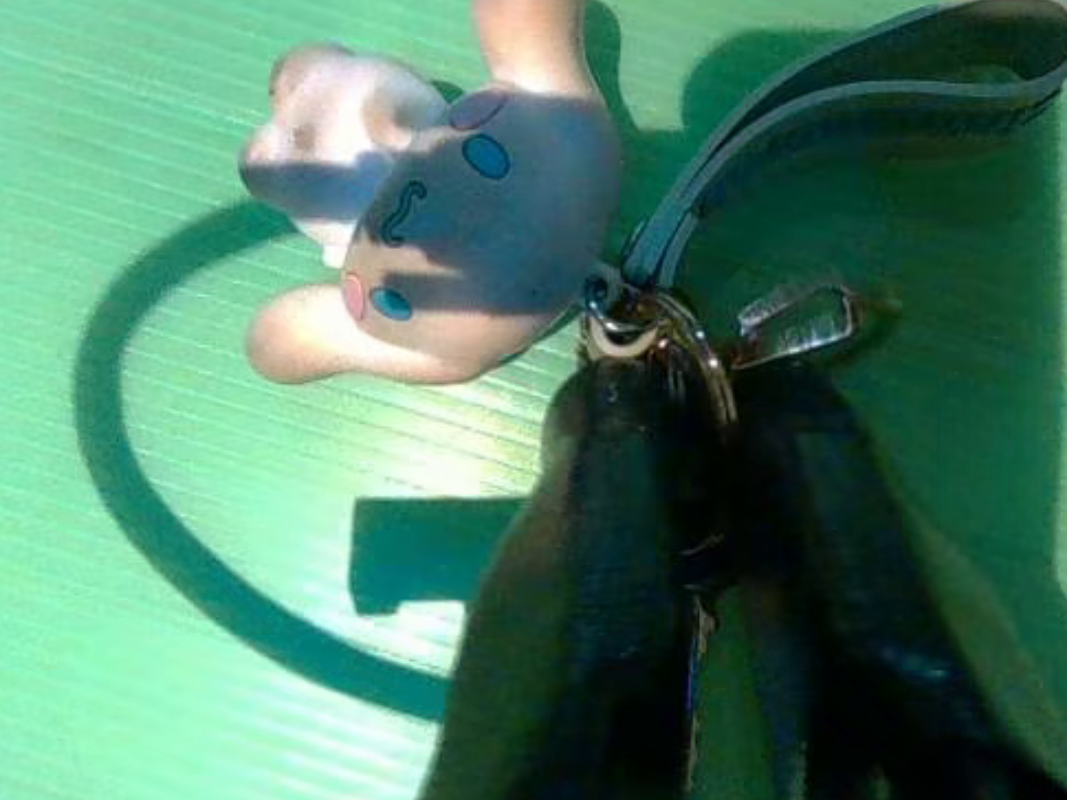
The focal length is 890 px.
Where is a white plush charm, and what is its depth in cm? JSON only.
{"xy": [436, 225], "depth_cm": 9.5}
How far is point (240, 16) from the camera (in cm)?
10.3
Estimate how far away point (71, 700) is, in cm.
10.1
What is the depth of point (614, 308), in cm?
9.5
